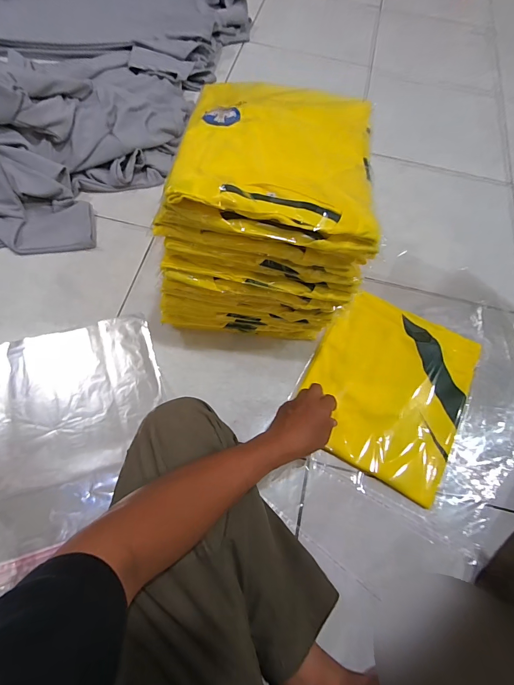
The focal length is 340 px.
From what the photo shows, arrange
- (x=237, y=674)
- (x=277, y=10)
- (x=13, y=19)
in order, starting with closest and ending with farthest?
(x=237, y=674) < (x=13, y=19) < (x=277, y=10)

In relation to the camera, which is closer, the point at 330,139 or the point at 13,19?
the point at 330,139

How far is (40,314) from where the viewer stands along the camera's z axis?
652mm

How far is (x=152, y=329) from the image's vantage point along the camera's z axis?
0.641 metres

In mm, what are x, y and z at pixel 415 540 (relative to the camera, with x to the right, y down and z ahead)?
(249, 313, 522)

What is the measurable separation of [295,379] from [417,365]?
225 mm

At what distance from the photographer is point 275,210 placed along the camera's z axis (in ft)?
1.371

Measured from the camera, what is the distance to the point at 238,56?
1.124m

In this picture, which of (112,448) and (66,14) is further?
(66,14)

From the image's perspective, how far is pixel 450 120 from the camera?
1.142 meters

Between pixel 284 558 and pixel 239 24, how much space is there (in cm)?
148.4

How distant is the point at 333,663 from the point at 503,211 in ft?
3.134

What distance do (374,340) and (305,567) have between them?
40.2cm

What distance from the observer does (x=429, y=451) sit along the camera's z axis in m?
0.570

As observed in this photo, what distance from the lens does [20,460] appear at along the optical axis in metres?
0.525

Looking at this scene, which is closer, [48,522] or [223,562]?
[223,562]

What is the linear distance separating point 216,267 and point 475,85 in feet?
4.277

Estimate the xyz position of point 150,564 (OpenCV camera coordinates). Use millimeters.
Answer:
(-98, 203, 294)

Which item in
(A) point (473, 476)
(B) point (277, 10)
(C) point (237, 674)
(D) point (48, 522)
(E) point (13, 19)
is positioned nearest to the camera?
(C) point (237, 674)

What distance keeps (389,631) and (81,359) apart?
64.6 cm

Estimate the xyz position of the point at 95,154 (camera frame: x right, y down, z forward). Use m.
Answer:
(-0.367, -0.424, 0.795)

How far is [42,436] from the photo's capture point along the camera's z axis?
21.34 inches

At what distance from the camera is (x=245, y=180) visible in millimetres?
440
